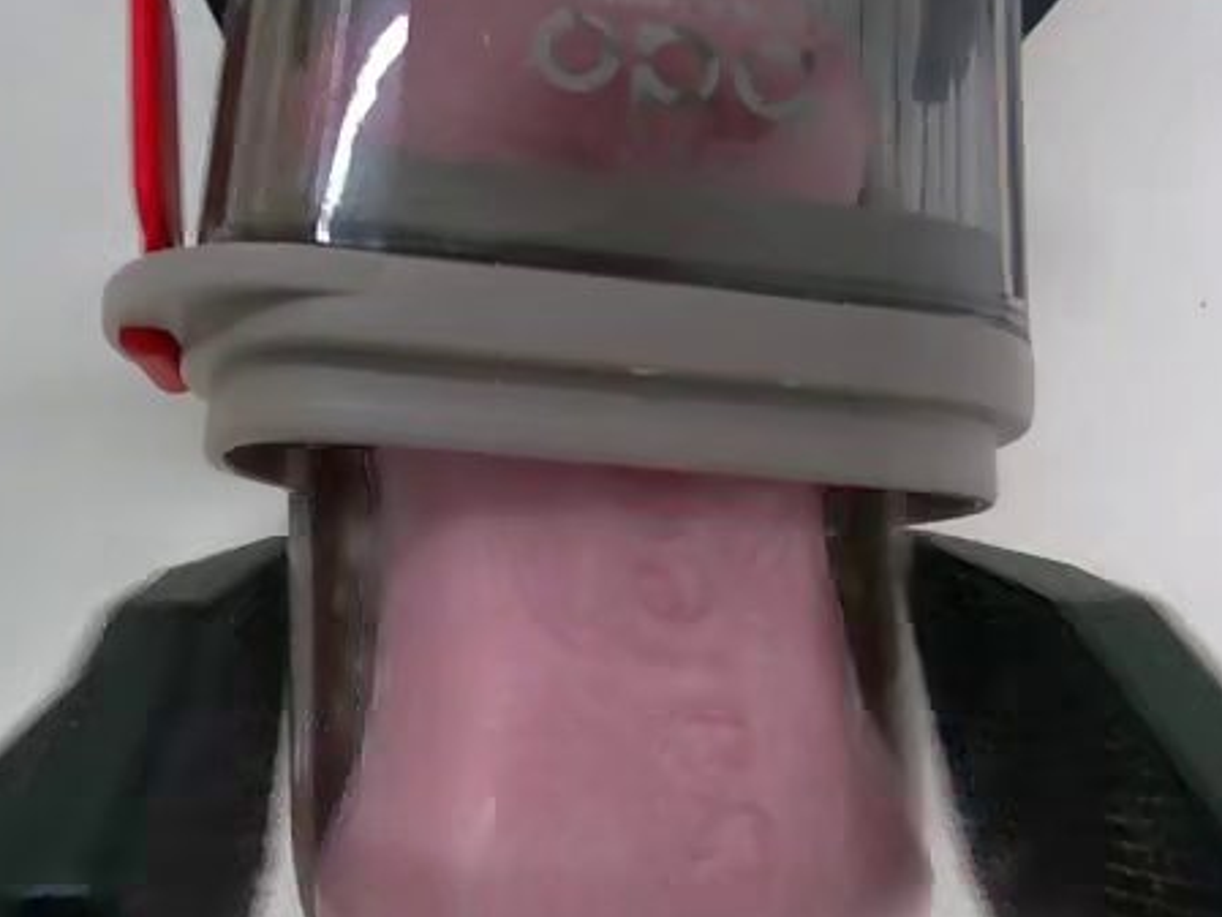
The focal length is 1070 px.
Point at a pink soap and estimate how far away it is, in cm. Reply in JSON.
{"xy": [605, 790], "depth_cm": 7.7}
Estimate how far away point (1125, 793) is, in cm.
6.6
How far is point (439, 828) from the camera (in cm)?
7.8
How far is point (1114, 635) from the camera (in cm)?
7.3
